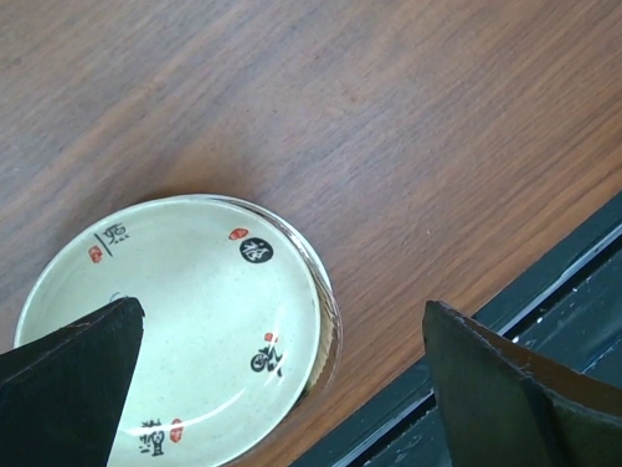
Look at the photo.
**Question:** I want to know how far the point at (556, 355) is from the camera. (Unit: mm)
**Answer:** Roughly 355 millimeters.

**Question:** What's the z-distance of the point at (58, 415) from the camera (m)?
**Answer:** Roughly 0.10 meters.

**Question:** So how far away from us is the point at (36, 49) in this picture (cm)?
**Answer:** Roughly 23 centimeters.

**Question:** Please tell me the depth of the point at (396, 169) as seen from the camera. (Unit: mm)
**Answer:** Roughly 292 millimeters.

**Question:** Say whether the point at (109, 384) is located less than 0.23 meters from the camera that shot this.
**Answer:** Yes.

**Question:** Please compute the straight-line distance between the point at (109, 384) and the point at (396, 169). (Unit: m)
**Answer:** Roughly 0.21 meters.

